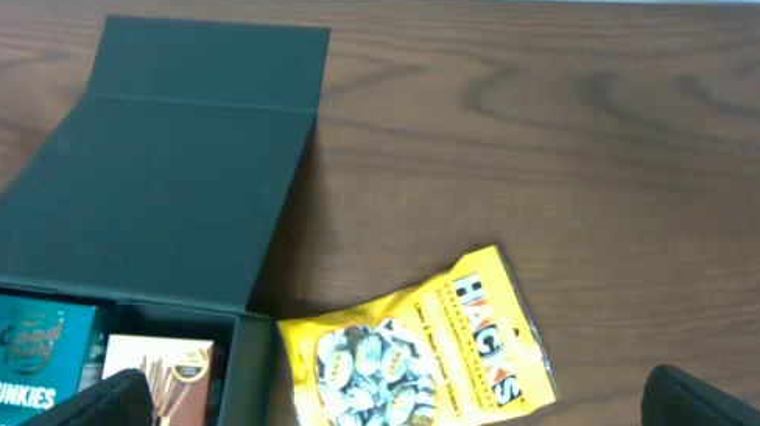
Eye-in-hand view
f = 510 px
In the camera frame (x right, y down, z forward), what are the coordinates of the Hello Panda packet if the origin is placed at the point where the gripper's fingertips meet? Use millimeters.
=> (20, 60, 240)
